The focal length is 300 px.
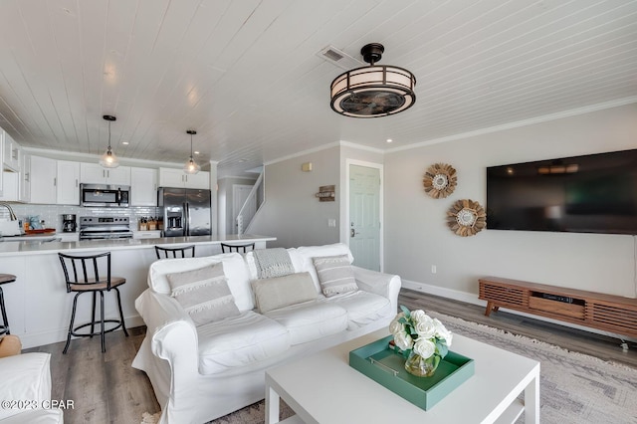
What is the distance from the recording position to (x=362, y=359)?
5.09ft

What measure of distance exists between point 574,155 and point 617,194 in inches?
23.0

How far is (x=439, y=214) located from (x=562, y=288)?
1737 mm

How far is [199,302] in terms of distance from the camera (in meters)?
2.21

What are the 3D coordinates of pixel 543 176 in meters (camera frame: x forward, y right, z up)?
(3.57, 2.67, 0.42)

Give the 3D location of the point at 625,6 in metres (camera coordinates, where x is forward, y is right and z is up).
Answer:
(1.75, 1.78, 1.19)

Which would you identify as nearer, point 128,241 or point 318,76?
point 318,76

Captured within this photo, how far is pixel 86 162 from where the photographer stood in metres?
5.62

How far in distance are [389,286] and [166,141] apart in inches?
160

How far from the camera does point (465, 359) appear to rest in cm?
155

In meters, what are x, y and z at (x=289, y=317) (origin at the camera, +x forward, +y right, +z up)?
(2.28, -0.22, -0.79)

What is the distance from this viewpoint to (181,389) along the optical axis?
5.56 ft

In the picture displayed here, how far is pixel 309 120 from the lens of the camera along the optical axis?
12.4ft

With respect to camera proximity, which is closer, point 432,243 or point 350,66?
point 350,66

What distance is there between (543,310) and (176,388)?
3660mm

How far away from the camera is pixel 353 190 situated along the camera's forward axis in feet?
16.3

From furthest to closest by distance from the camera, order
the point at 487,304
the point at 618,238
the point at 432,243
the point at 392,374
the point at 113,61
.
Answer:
the point at 432,243 → the point at 487,304 → the point at 618,238 → the point at 113,61 → the point at 392,374

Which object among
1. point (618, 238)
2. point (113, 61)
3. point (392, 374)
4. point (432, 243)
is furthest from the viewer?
point (432, 243)

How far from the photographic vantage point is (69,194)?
17.3ft

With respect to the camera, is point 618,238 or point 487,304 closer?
point 618,238

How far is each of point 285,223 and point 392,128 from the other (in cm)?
283

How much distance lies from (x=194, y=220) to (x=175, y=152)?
135 cm

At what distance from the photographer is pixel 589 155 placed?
3262 millimetres
